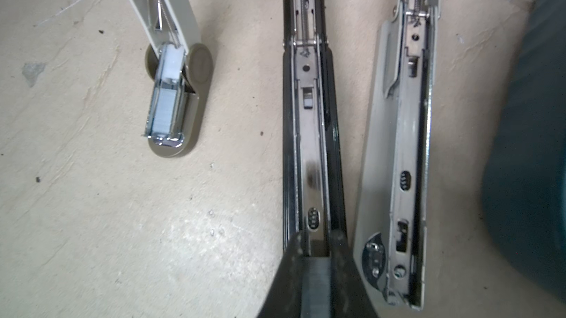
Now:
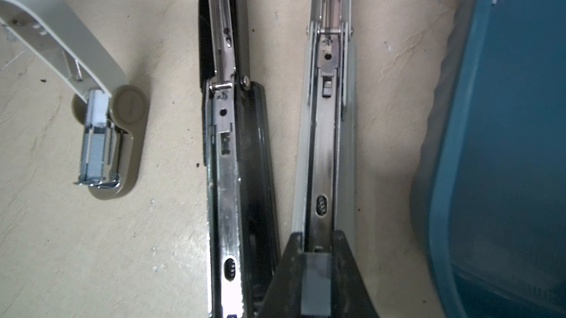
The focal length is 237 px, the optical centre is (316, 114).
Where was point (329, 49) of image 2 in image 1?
[417, 30]
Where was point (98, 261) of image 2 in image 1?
[151, 220]
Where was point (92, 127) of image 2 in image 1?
[161, 82]
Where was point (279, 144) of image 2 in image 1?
[347, 121]
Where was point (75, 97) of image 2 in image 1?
[149, 48]
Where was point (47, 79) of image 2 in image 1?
[105, 30]
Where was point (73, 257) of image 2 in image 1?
[124, 213]
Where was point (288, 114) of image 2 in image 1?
[357, 93]
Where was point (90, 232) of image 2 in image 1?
[144, 190]
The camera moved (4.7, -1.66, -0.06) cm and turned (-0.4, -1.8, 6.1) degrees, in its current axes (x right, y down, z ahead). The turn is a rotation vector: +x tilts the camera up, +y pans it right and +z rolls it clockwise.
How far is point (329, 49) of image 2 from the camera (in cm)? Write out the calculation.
Match in image 1: (417, 30)
Lens distortion: small
With the camera's turn undone = (417, 30) rotated by (0.4, 1.8, -6.1) degrees = (416, 16)
Parallax in x = 416 - 329 = 87 px
Pixels from centre = 416 - 316 = 100 px
Depth = (focal length * move right - pixels from centre * move ahead) / parallax = (237 * 4.7 - 100 * (-0.06)) / 87 = (1113.9 - (-6)) / 87 = 1119.9 / 87 = 12.9 cm
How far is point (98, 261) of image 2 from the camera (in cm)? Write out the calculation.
Match in image 1: (151, 220)
Lens distortion: small, but non-square pixels can throw off triangulation
Depth by eye: about 14.5 cm
